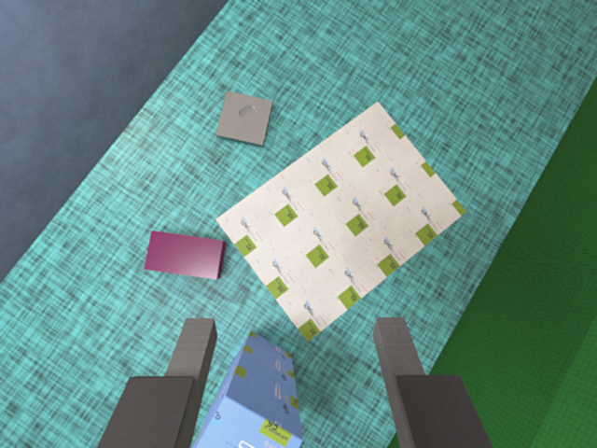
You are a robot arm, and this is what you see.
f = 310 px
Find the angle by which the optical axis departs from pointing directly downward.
Approx. 8°.
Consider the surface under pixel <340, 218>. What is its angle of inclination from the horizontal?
Approx. 0°.
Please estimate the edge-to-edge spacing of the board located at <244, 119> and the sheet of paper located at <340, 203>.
Approx. 4.3 centimetres.
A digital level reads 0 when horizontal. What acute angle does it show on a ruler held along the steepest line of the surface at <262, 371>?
Approx. 90°.
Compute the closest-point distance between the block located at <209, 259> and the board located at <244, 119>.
Approx. 14.3 centimetres.
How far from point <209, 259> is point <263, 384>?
Approx. 17.6 centimetres.
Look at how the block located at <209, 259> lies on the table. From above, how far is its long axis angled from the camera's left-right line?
Approx. 8°.
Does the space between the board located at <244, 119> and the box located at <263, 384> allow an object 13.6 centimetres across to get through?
Yes.
